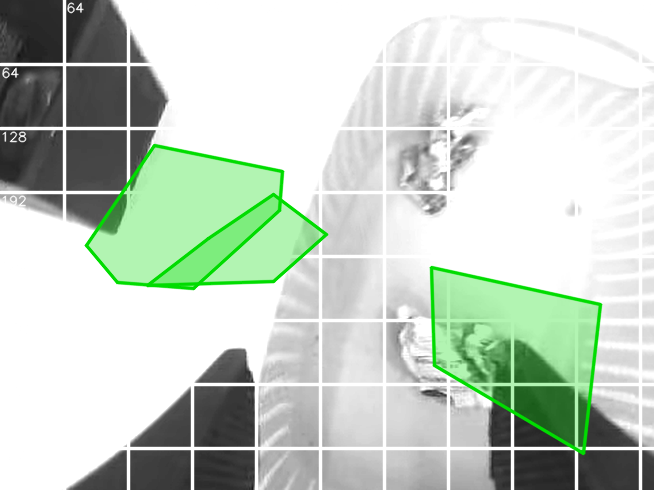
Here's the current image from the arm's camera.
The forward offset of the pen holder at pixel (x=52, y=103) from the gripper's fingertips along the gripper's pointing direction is 4.5 in.
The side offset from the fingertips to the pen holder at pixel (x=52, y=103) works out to 3.9 in left.
